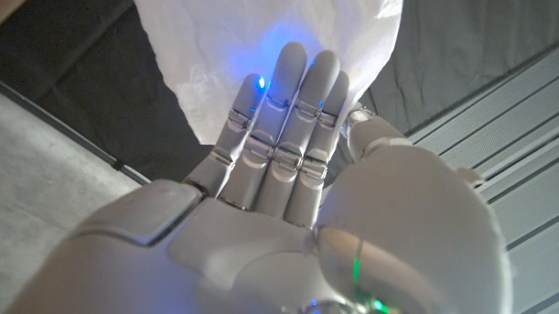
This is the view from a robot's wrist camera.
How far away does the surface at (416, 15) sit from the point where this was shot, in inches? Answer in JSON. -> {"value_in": 22.9}
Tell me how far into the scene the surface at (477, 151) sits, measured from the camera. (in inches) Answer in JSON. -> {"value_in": 32.5}
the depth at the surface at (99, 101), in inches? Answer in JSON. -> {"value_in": 21.1}
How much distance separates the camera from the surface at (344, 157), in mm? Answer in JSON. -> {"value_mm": 795}
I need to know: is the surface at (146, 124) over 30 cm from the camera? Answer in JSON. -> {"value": true}
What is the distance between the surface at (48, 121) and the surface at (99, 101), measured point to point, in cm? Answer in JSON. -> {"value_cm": 13.5}
